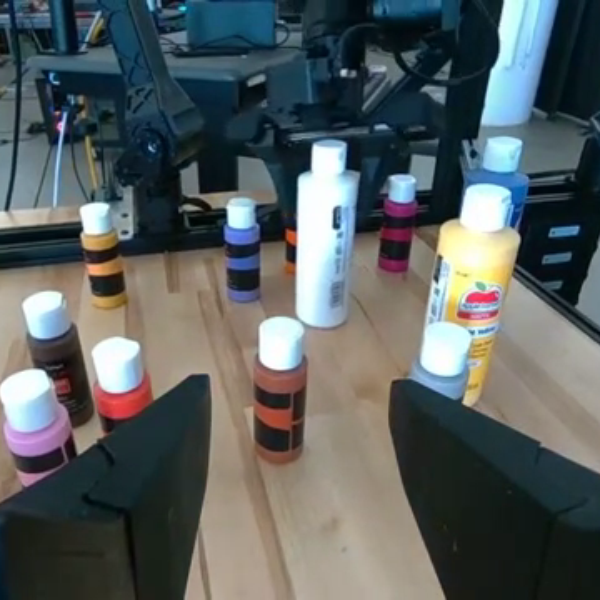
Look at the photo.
Question: What planar nudge makes the fingers point straight at the pink-labelled bottle at pixel (x=39, y=435)? Roughly is fine. Reply in plain English.
Answer: You'd go 123 mm to the left and 105 mm down.

Question: The red-labelled bottle at pixel (x=120, y=389), left of the hand or right of it? Reply in plain English.
Answer: My answer: left.

Question: Tell me whether the jaws would still fall short of the red-labelled bottle at pixel (x=120, y=389) once pushed 380 mm along their axis. (Y/N)
Answer: N

